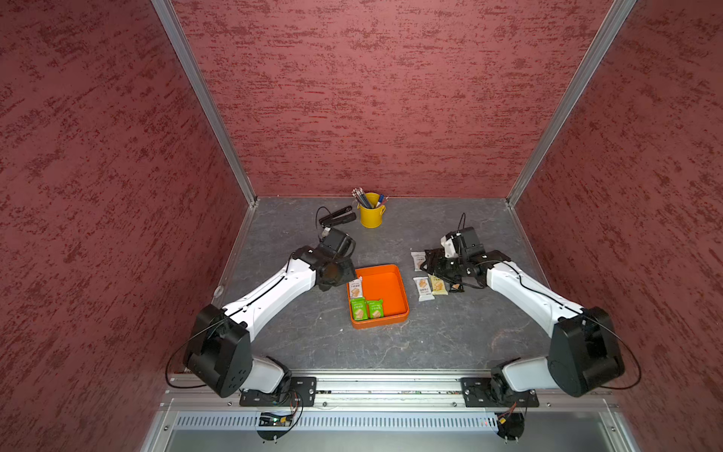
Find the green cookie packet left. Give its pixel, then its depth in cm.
(359, 304), 88.3 cm
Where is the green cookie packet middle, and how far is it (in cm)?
(376, 306), 89.8 cm
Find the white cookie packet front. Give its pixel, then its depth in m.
(423, 286), 0.946 m
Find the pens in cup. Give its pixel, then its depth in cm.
(358, 193), 101.6 cm
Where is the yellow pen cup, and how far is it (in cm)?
(370, 217), 109.3 cm
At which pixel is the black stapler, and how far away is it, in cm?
(346, 214), 114.9 cm
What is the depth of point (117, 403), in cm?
60.9
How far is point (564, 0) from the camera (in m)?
0.717
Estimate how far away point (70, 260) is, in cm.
51.1
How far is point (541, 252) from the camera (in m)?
1.074
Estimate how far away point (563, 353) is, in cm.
44.2
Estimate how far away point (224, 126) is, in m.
0.989
